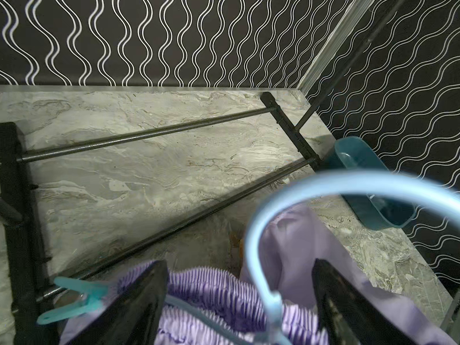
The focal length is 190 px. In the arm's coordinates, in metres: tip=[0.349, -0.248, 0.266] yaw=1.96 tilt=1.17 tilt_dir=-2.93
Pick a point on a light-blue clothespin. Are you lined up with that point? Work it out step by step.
Light-blue clothespin: pixel (94, 289)
Spot straight below the gripper: (177, 307)
Error right in the picture ≈ -0.091 m
Error up in the picture ≈ 0.006 m
Picture right, in the arm's axes = (cos(yaw), sin(yaw)) = (cos(1.96), sin(1.96)) = (-0.379, 0.925)
Picture up, in the arm's axes = (-sin(yaw), cos(yaw)) = (-0.925, -0.379)
Move = error right × picture right + error up × picture up = -0.091 × (-0.379, 0.925) + 0.006 × (-0.925, -0.379) = (0.029, -0.086) m
Target = tip + move = (0.349, -0.248) + (0.029, -0.086) = (0.378, -0.334) m
Distance to move = √(0.029² + (-0.086)²) = 0.091 m
Lined up (within 0.02 m)? 0.091 ≥ 0.02, so no
